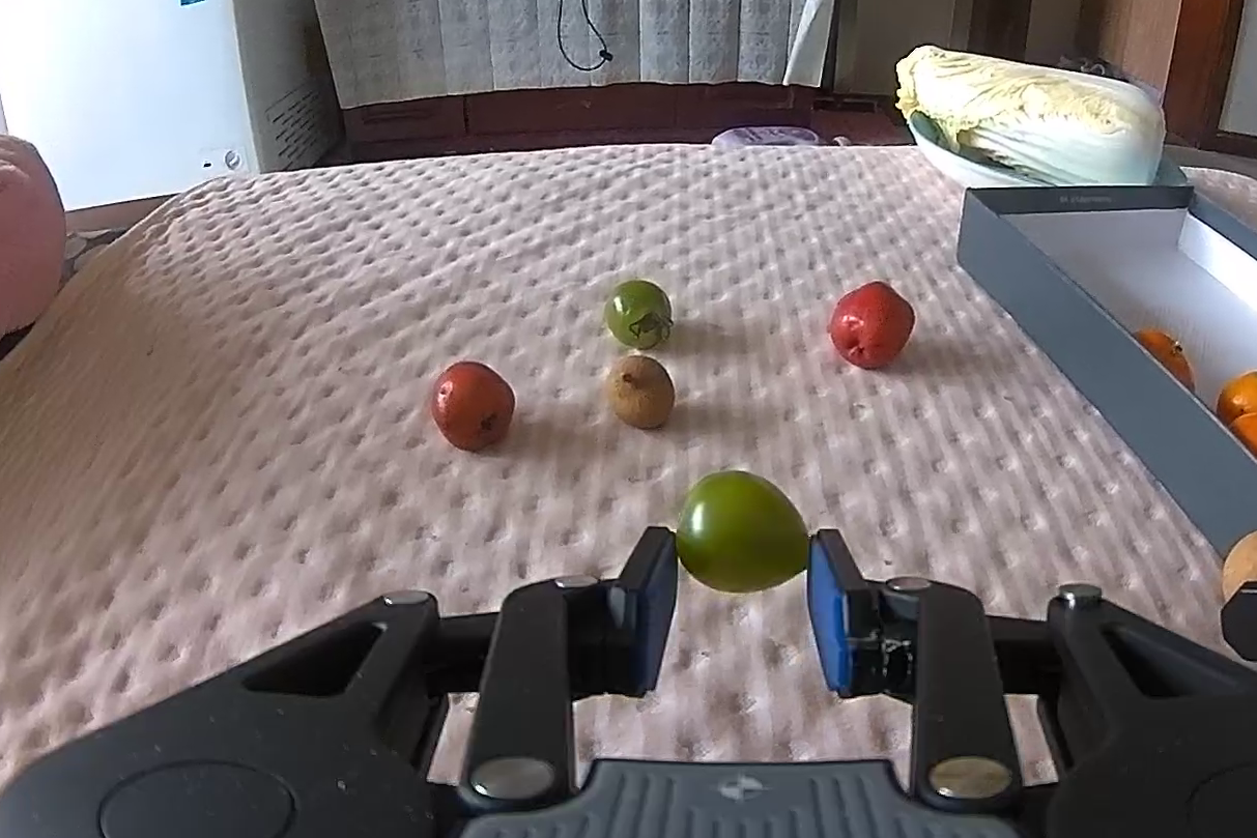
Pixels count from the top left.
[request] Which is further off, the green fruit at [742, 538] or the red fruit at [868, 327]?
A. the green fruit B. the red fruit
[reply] B
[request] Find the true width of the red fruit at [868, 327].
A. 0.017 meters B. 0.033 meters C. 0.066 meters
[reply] B
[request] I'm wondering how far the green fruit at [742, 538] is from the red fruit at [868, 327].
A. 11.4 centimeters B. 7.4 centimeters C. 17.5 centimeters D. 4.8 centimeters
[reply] C
